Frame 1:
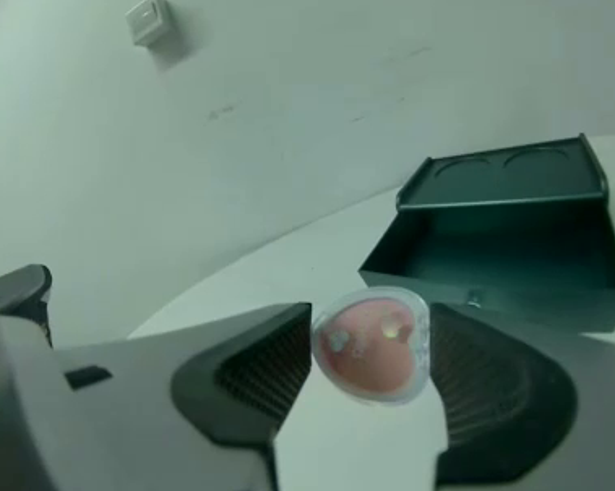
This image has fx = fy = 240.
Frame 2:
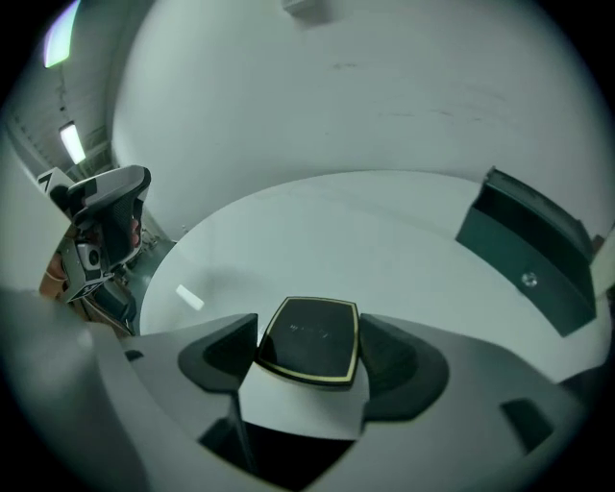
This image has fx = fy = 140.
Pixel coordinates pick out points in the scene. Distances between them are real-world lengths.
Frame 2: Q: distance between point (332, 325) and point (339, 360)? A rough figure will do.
2 cm
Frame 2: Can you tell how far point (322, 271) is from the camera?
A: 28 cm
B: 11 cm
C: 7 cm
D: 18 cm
D
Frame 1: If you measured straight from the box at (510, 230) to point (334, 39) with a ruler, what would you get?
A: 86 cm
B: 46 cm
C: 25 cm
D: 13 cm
B
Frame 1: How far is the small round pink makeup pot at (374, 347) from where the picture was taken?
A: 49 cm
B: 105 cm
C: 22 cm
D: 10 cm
D
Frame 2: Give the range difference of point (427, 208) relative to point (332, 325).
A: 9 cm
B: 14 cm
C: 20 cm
B
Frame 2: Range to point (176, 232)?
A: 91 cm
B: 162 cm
B
